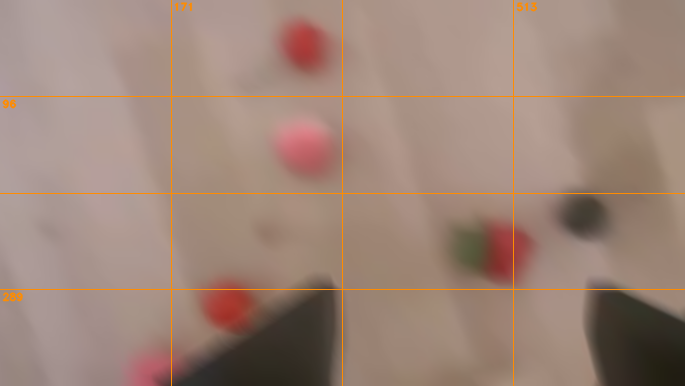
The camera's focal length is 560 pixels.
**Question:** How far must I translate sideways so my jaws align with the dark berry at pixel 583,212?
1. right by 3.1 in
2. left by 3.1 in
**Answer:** 1

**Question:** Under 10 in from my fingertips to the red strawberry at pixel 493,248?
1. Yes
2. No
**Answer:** 1

